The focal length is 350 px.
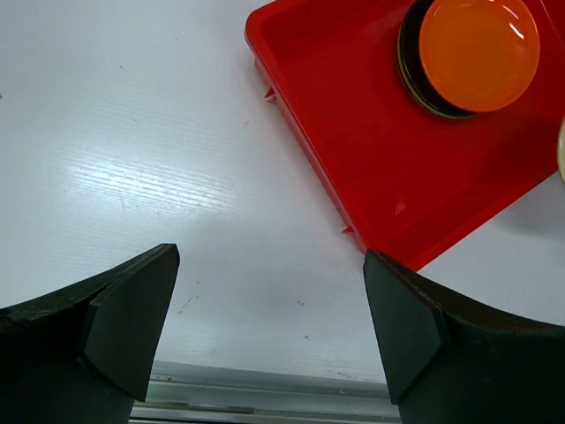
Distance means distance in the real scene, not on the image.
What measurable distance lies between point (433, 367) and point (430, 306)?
1.4 centimetres

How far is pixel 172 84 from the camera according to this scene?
14.42 inches

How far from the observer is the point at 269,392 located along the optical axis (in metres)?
0.391

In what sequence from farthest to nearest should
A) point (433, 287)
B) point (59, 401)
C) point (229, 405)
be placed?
point (229, 405) > point (433, 287) > point (59, 401)

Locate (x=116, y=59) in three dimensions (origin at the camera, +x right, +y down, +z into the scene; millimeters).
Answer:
(-171, -161, 355)

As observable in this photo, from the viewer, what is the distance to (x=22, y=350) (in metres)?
0.062

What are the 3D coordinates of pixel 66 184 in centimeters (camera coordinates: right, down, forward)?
(-21.6, -3.1, 34.4)

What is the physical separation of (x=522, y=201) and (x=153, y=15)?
50.7 centimetres

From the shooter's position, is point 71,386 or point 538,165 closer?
point 71,386

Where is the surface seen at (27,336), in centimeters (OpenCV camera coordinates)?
(-4.7, 2.3, 6.4)

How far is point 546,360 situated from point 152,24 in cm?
42.2

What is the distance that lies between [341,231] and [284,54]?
0.210m

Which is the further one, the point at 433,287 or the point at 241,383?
the point at 241,383

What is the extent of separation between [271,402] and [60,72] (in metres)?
0.416

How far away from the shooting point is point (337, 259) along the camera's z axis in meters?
0.405

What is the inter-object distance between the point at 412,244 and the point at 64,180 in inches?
14.43

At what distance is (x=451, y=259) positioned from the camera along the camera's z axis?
1.435ft

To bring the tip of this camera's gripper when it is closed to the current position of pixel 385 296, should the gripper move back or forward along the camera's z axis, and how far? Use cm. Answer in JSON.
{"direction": "back", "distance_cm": 3.3}

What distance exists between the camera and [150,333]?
0.397ft

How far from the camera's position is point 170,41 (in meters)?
0.366

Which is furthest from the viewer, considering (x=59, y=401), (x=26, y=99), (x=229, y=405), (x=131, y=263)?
(x=229, y=405)

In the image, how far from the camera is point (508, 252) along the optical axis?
1.496 ft

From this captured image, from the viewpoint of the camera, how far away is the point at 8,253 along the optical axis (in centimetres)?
33.4

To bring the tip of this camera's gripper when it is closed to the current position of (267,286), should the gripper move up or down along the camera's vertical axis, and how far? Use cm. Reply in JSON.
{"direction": "down", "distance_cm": 6.3}

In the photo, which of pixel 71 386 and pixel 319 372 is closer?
pixel 71 386

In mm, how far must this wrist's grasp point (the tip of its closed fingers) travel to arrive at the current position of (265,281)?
245

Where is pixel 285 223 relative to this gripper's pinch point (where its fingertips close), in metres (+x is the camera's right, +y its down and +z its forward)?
(0.010, -0.008, 0.243)
